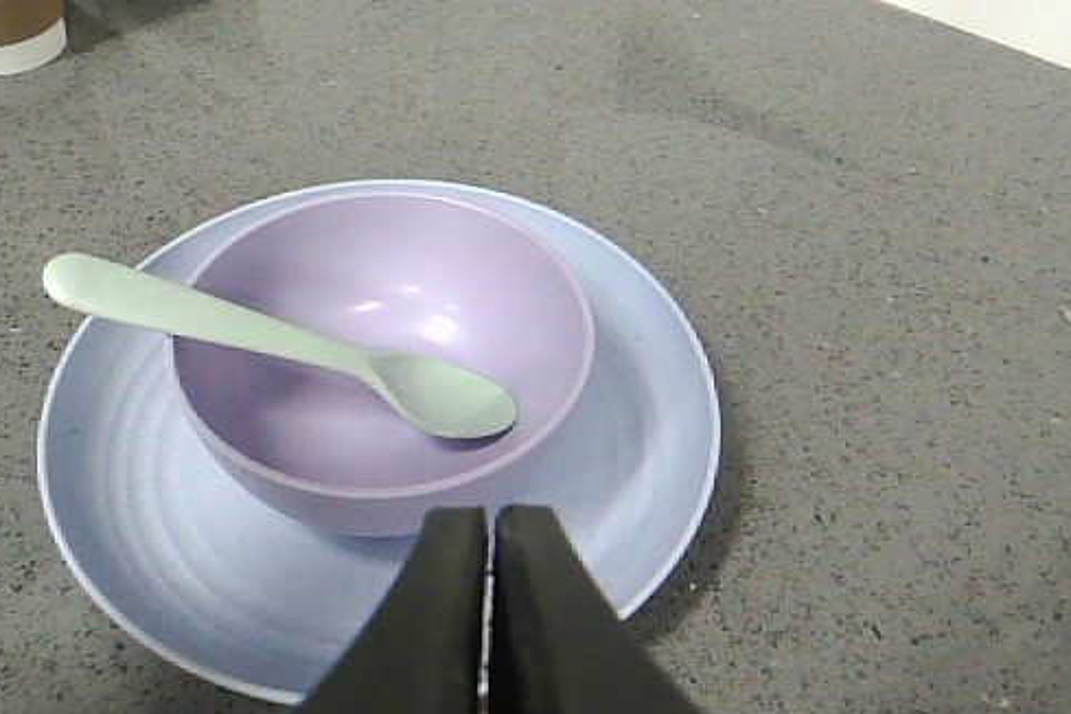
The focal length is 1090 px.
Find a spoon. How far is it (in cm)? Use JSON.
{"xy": [439, 395], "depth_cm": 37.9}
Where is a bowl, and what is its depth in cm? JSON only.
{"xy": [375, 268], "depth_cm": 41.0}
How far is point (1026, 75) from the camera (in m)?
0.580
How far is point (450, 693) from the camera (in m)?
0.081
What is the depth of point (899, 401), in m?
0.417
